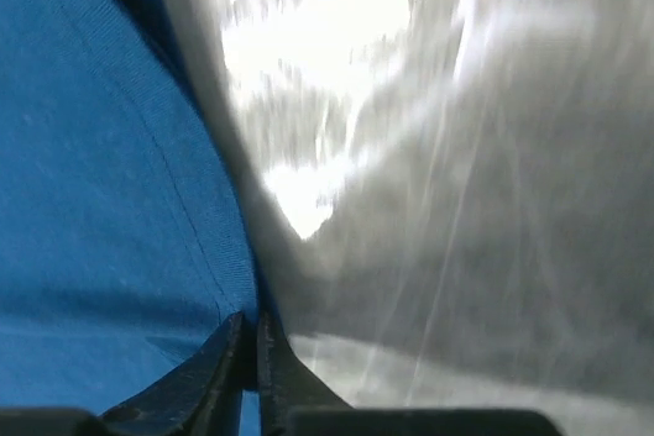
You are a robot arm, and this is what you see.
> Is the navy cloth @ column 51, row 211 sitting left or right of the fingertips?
Left
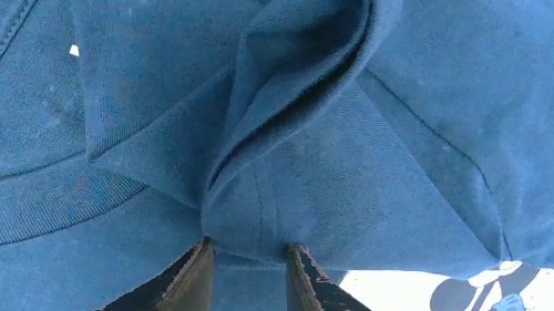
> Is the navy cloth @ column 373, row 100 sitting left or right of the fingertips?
Right
